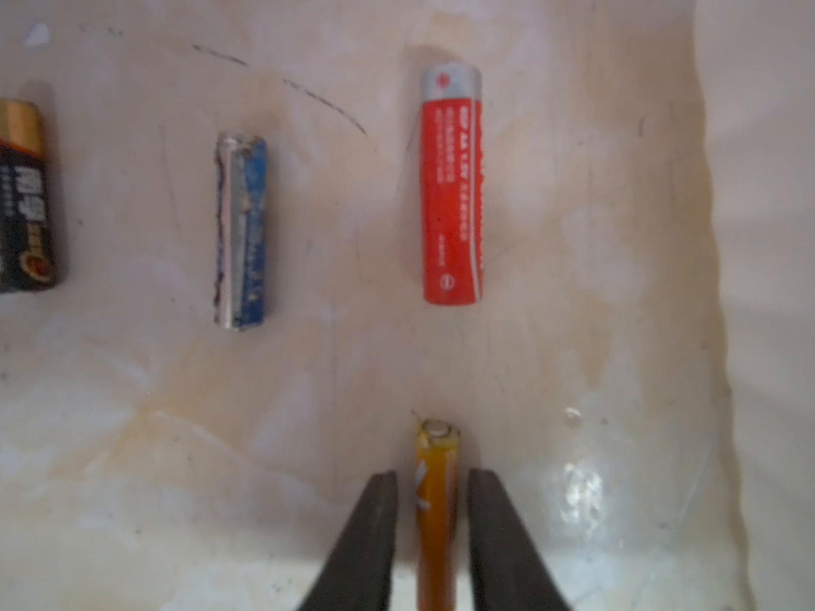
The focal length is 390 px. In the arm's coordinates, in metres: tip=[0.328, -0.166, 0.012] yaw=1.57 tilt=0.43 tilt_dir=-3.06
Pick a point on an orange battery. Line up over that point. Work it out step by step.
Orange battery: pixel (436, 519)
Going straight down, the gripper lands at: (427, 492)
Gap right in the picture: about 0.002 m
Gap up in the picture: about -0.005 m
Picture right, in the arm's axes = (cos(yaw), sin(yaw)) = (cos(1.57), sin(1.57)) = (0.001, 1.000)
Picture up, in the arm's axes = (-sin(yaw), cos(yaw)) = (-1.000, 0.001)
Move = gap right * picture right + gap up * picture up = 0.002 * (0.001, 1.000) + (-0.005) * (-1.000, 0.001) = (0.005, 0.002) m
New position = tip + move = (0.328, -0.166) + (0.005, 0.002) = (0.333, -0.164) m
Distance to move = sqrt(0.005^2 + 0.002^2) = 0.005 m
Already lined up (within 0.02 m)? 0.005 < 0.02, so yes
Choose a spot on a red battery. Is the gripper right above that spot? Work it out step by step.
Red battery: pixel (451, 189)
Going straight down, the gripper lands at: (427, 492)
Gap right in the picture: about 0.006 m
Gap up in the picture: about 0.067 m
Picture right, in the arm's axes = (cos(yaw), sin(yaw)) = (cos(1.57), sin(1.57)) = (0.001, 1.000)
Picture up, in the arm's axes = (-sin(yaw), cos(yaw)) = (-1.000, 0.001)
Move = gap right * picture right + gap up * picture up = 0.006 * (0.001, 1.000) + 0.067 * (-1.000, 0.001) = (-0.067, 0.006) m
New position = tip + move = (0.328, -0.166) + (-0.067, 0.006) = (0.261, -0.160) m
Distance to move = sqrt((-0.067)^2 + 0.006^2) = 0.067 m
Lined up (within 0.02 m)? 0.067 >= 0.02, so no
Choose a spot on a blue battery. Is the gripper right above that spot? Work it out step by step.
Blue battery: pixel (242, 232)
Going straight down, the gripper lands at: (427, 492)
Gap right in the picture: about -0.042 m
Gap up in the picture: about 0.060 m
Picture right, in the arm's axes = (cos(yaw), sin(yaw)) = (cos(1.57), sin(1.57)) = (0.001, 1.000)
Picture up, in the arm's axes = (-sin(yaw), cos(yaw)) = (-1.000, 0.001)
Move = gap right * picture right + gap up * picture up = -0.042 * (0.001, 1.000) + 0.060 * (-1.000, 0.001) = (-0.060, -0.042) m
New position = tip + move = (0.328, -0.166) + (-0.060, -0.042) = (0.268, -0.208) m
Distance to move = sqrt((-0.060)^2 + (-0.042)^2) = 0.073 m
Lined up (within 0.02 m)? 0.073 >= 0.02, so no
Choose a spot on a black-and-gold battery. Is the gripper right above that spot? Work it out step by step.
Black-and-gold battery: pixel (19, 197)
Going straight down, the gripper lands at: (427, 492)
Gap right in the picture: about -0.096 m
Gap up in the picture: about 0.068 m
Picture right, in the arm's axes = (cos(yaw), sin(yaw)) = (cos(1.57), sin(1.57)) = (0.001, 1.000)
Picture up, in the arm's axes = (-sin(yaw), cos(yaw)) = (-1.000, 0.001)
Move = gap right * picture right + gap up * picture up = -0.096 * (0.001, 1.000) + 0.068 * (-1.000, 0.001) = (-0.068, -0.096) m
New position = tip + move = (0.328, -0.166) + (-0.068, -0.096) = (0.260, -0.262) m
Distance to move = sqrt((-0.068)^2 + (-0.096)^2) = 0.118 m
Lined up (within 0.02 m)? 0.118 >= 0.02, so no
